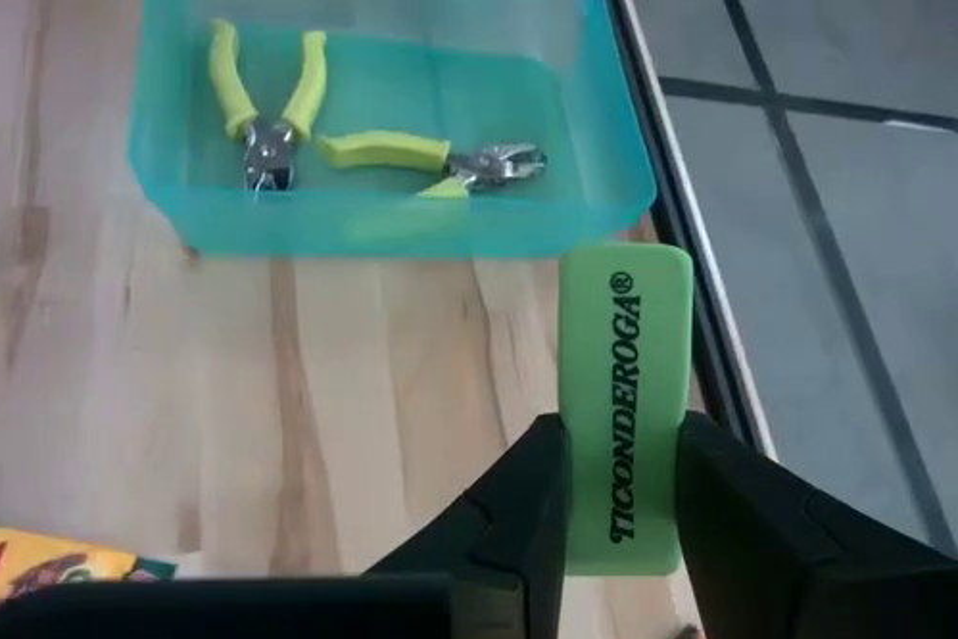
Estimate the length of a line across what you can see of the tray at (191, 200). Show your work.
Physical size ≈ 25.4 cm
Opposite edges: (129, 129), (640, 129)
Size in pixels = 640 - 129 = 511 px
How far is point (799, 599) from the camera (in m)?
0.064
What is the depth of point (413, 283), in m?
0.353
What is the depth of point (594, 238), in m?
0.368
